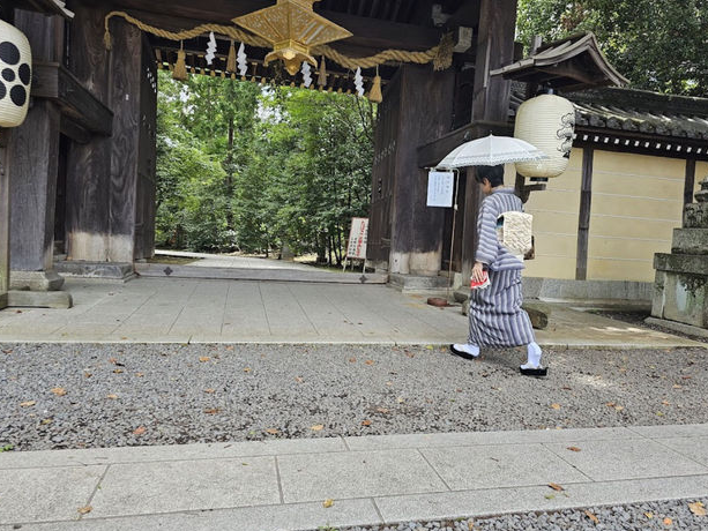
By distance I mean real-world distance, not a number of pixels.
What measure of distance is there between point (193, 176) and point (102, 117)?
8039mm

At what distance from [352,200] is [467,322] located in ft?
26.9

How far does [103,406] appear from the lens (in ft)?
9.42

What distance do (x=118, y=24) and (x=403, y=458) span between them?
29.5 feet

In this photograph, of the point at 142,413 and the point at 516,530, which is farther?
the point at 142,413

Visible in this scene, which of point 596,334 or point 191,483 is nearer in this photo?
point 191,483

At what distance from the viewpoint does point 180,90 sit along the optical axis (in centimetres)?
2055

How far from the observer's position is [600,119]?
313 inches

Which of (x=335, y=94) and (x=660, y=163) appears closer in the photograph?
(x=660, y=163)

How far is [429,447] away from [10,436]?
221 cm

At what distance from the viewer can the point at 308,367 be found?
387 cm

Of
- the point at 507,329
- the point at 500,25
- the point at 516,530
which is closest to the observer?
the point at 516,530

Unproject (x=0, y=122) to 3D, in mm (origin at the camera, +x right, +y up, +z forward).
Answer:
(-3611, 1457, 4767)

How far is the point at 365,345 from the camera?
15.3ft

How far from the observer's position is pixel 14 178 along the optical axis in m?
5.55

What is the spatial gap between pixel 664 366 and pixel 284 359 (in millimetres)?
3810

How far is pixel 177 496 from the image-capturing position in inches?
76.3

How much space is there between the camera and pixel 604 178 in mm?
8848

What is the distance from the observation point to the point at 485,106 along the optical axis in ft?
22.9

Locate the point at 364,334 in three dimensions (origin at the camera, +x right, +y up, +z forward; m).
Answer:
(0.11, -0.74, 5.05)

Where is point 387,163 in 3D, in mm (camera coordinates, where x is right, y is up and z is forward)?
(729, 2223, 10158)

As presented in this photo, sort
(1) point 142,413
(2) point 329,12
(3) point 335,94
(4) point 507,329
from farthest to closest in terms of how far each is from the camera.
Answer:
1. (3) point 335,94
2. (2) point 329,12
3. (4) point 507,329
4. (1) point 142,413

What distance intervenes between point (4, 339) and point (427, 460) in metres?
3.77
